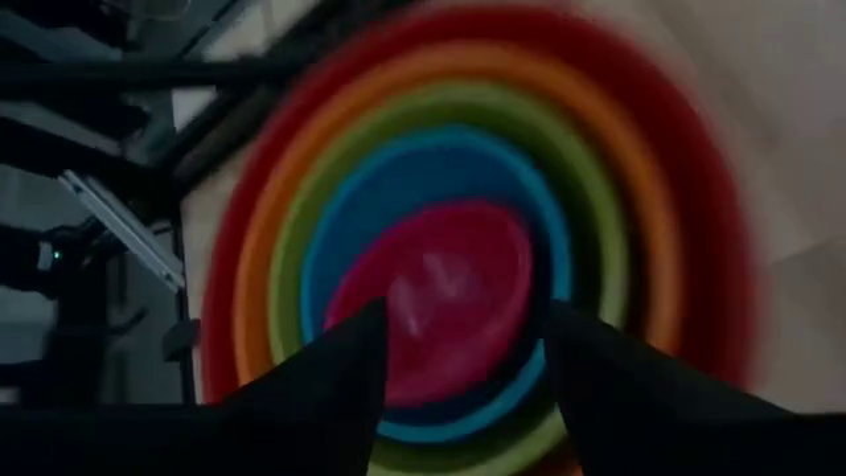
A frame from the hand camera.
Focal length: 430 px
If the hand keeps moving straight where it points, how far until the fingertips are level with the magenta bowl seen at (x=443, y=311) (cm)? 7.8
